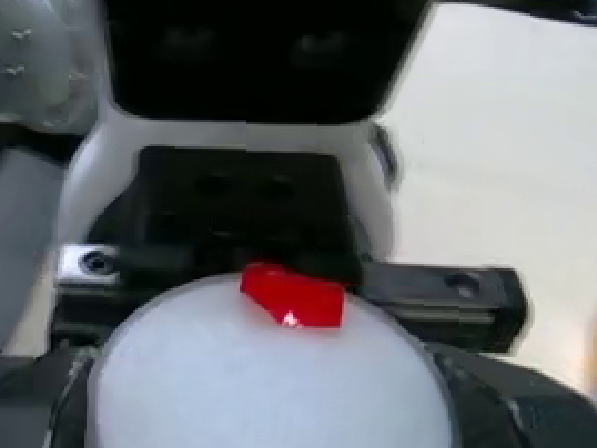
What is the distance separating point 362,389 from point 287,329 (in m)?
0.01

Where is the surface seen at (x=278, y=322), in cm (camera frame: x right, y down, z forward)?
(-0.2, 1.0, 9.0)

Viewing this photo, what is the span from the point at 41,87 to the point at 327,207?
5.24 inches

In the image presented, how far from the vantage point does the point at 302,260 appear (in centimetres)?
13.4

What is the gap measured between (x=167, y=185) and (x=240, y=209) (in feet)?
0.04

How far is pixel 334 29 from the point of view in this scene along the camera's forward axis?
10.9 centimetres

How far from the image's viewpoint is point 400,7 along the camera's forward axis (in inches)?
4.13

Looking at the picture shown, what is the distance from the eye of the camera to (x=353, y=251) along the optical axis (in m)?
0.14

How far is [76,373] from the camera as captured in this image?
8.2cm

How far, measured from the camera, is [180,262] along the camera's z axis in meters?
0.13

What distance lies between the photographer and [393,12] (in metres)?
0.11

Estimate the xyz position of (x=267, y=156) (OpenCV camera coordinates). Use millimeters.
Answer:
(-5, -11, 146)

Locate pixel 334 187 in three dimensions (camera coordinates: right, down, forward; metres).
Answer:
(0.005, -0.006, 0.144)

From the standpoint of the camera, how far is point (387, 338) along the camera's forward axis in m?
0.09

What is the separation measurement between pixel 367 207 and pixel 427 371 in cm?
6.7

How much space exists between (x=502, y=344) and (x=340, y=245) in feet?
0.10

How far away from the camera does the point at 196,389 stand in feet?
0.27

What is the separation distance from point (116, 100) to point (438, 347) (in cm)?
6.6
